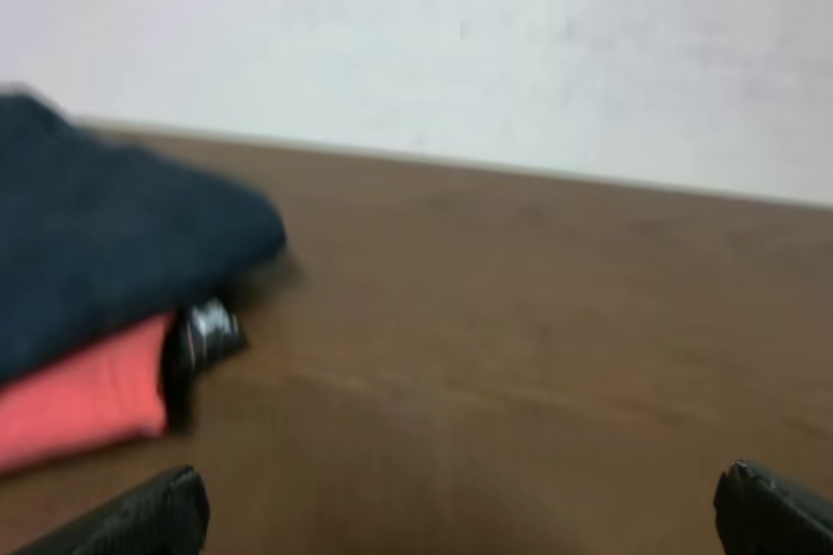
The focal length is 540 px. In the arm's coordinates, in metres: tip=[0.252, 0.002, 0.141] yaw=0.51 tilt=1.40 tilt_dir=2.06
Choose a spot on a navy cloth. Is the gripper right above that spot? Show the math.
Navy cloth: at (87, 235)
Spot straight below the gripper: below the picture
Error right in the picture ≈ -0.182 m
Error up in the picture ≈ 0.181 m
Picture right, in the arm's axes = (cos(yaw), sin(yaw)) = (cos(0.51), sin(0.51)) = (0.873, 0.488)
Picture up, in the arm's axes = (-sin(yaw), cos(yaw)) = (-0.488, 0.873)
Move = error right × picture right + error up × picture up = -0.182 × (0.873, 0.488) + 0.181 × (-0.488, 0.873) = (-0.247, 0.069) m
Goal = tip + move = (0.252, 0.002) + (-0.247, 0.069) = (0.005, 0.071) m
Length of the move = √((-0.247)² + 0.069²) = 0.256 m
Lined up (within 0.02 m)? 0.256 ≥ 0.02, so no
